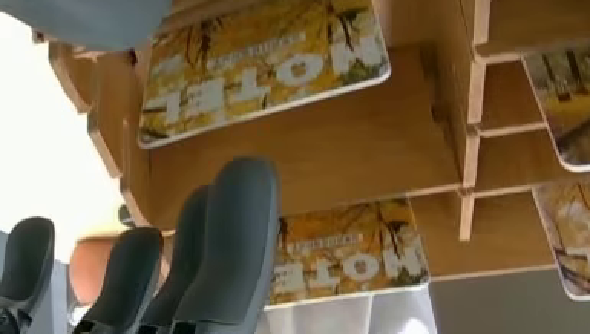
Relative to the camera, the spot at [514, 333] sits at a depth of 35.0 cm.
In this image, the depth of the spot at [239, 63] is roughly 14.3 cm.
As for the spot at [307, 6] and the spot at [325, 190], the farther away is the spot at [325, 190].
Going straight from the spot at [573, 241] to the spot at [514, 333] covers 18.1 cm.
